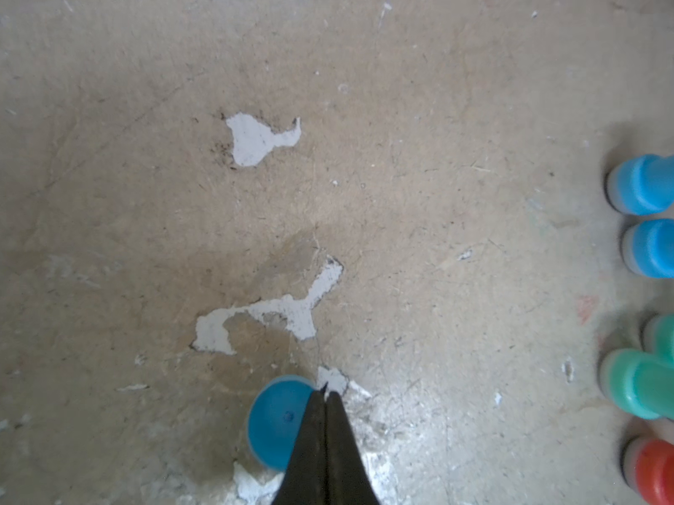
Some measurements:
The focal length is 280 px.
Input: Which one is farther, camera-wise: the surface at (60,447) or the surface at (563,248)? Answer in JSON.
Output: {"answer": "surface at (563,248)"}
Input: I'd like the distance from the camera to the small round blue plastic cap at (275,421). Report lengths in cm. Answer in JSON.
Output: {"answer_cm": 9.5}
Input: Is the worn beige tabletop at (100,219) or the surface at (516,27) the nearer one? Answer in JSON.
Output: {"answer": "worn beige tabletop at (100,219)"}
